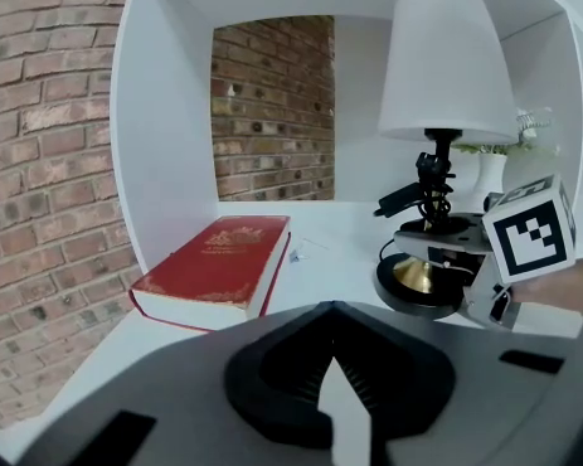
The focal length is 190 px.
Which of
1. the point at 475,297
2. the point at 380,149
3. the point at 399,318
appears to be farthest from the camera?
the point at 380,149

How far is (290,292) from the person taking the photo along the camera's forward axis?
0.891ft

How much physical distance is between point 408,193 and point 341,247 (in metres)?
0.190

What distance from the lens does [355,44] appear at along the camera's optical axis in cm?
57.7

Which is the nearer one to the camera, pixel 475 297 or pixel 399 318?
pixel 399 318

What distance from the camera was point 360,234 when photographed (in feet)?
1.318

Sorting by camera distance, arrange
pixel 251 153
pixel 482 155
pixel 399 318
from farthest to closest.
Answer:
pixel 251 153
pixel 482 155
pixel 399 318

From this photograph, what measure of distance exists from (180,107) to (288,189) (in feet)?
1.630

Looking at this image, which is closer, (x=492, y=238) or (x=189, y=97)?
(x=492, y=238)

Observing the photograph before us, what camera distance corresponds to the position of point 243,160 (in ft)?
1.889

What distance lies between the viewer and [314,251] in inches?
14.44

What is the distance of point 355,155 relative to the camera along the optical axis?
0.793m

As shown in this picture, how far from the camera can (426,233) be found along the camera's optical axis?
0.187 meters

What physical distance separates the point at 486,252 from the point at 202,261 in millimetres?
339

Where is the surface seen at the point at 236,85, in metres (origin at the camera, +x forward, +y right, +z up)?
(0.467, -0.184, 0.429)

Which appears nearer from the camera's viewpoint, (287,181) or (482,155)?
(482,155)

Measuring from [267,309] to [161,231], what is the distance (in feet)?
0.663

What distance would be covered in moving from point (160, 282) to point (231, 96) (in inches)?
20.44

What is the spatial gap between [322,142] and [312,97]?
205 mm

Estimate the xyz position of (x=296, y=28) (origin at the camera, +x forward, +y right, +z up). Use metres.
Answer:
(0.495, -0.022, 0.785)

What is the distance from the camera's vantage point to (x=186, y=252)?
0.999 ft

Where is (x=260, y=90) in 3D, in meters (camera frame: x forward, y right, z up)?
(0.519, -0.121, 0.456)

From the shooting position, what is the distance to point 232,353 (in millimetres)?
64
